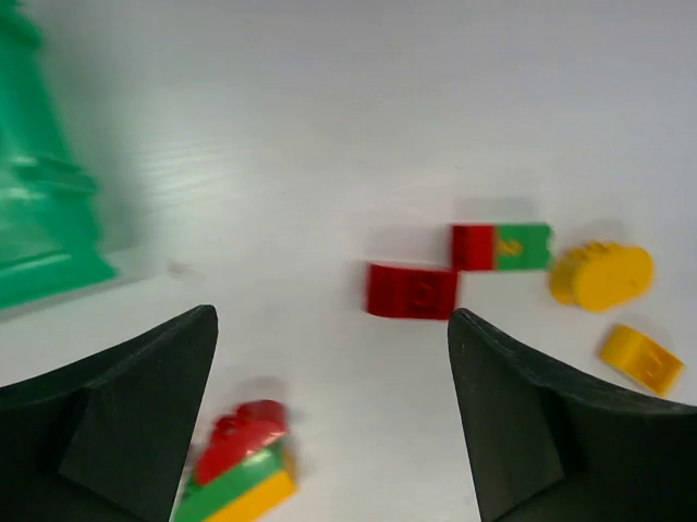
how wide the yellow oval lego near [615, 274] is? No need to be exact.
I'd say 42 millimeters.

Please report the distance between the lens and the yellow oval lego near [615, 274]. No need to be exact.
Roughly 291 millimeters.

